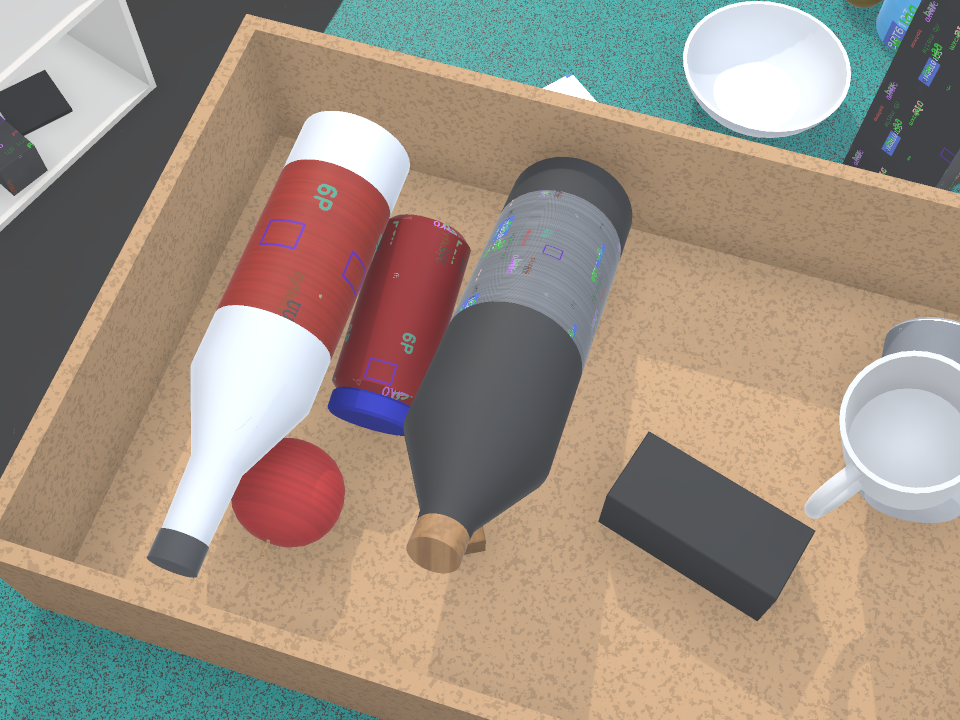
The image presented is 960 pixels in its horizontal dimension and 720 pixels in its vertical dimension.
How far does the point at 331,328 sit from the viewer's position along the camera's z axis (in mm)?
708

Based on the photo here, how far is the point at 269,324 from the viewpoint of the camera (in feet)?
2.235

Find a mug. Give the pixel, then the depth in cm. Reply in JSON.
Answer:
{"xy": [898, 435], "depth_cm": 71.7}

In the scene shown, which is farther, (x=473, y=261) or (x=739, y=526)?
(x=473, y=261)

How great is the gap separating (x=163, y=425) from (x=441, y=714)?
0.965 ft

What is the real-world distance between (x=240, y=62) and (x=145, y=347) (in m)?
0.203

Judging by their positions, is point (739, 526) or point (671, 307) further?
point (671, 307)

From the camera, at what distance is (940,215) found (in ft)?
2.460

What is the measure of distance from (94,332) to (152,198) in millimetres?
98

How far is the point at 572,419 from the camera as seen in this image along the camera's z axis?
79.8cm

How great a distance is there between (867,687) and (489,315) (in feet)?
1.078

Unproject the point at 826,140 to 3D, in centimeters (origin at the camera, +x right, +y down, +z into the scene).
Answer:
(27.1, -17.1, 91.0)

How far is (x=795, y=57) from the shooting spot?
3.054 ft

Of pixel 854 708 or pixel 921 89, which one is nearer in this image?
pixel 854 708

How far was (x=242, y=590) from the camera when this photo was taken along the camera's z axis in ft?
2.436

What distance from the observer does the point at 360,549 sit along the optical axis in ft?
2.478

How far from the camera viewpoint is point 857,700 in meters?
0.716

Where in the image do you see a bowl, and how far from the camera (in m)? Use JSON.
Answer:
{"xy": [766, 68], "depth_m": 0.936}

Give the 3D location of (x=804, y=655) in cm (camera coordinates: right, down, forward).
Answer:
(20.3, 18.4, 72.8)
